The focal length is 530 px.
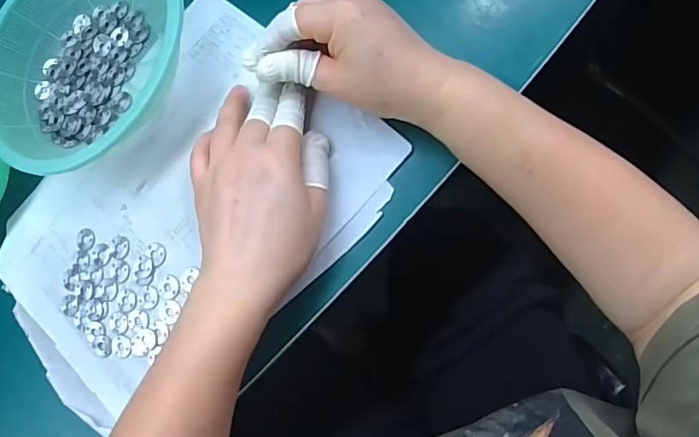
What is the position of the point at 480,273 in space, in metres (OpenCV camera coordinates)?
(0.134, 0.054, 0.521)

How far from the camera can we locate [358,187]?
34.0 centimetres

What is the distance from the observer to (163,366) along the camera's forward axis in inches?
11.38

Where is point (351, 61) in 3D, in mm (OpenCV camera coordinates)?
(3, -87, 286)

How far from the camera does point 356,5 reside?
280 millimetres

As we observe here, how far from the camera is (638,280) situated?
10.97 inches

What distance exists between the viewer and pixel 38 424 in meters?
0.360

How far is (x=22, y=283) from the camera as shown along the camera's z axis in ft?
1.218

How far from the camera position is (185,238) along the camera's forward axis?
35.6 cm

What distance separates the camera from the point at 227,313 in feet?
0.929

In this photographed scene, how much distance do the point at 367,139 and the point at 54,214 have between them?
25.2 centimetres

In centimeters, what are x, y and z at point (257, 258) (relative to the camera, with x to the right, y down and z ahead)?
(-5.0, 2.2, 28.5)

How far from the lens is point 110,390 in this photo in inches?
13.82

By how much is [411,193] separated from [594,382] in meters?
0.344

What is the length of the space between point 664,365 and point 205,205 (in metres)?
0.284
